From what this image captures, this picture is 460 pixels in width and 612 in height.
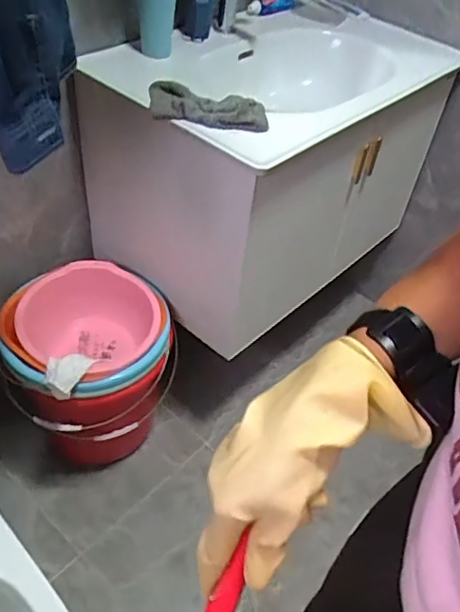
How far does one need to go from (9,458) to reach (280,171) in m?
0.984

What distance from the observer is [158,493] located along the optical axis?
1.357 meters

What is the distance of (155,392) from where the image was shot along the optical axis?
122.6 cm

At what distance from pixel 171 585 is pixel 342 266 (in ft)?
2.928

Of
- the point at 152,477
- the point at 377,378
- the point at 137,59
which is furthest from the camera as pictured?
the point at 152,477

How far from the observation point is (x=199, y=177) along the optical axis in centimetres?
107.7

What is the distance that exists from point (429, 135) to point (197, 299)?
30.96 inches

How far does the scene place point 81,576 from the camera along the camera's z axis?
1136mm

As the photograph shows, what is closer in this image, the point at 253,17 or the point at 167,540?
the point at 167,540

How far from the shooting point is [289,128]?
991 millimetres

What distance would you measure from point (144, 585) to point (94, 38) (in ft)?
3.732

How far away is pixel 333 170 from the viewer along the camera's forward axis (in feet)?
3.656

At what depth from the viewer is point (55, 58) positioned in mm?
647

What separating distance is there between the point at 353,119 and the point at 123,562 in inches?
40.41

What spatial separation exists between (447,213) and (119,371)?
1129mm

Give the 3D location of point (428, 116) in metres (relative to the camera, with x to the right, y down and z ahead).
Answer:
(0.503, -0.481, 1.410)

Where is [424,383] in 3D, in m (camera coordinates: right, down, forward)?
(0.136, 0.054, 0.384)

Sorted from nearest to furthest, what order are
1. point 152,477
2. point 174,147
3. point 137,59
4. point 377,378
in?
point 377,378, point 174,147, point 137,59, point 152,477

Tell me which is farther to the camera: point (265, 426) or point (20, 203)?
point (20, 203)

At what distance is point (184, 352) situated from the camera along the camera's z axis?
59.74 inches

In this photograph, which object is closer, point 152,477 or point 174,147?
point 174,147

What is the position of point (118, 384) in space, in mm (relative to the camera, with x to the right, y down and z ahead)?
(-224, 157, 1102)

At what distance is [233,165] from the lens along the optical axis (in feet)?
3.461
